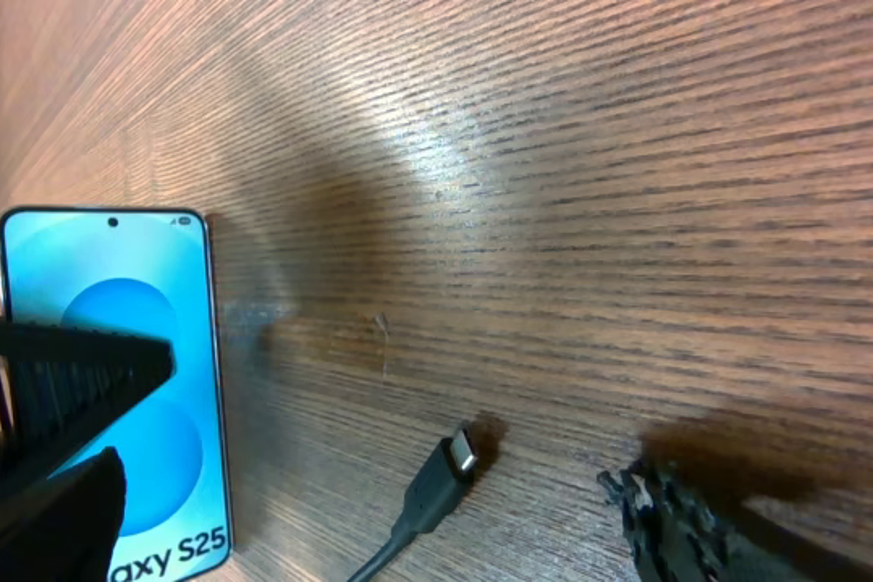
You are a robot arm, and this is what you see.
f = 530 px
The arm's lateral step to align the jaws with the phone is 9 centimetres to the left.
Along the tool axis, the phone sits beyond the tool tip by 9 centimetres.
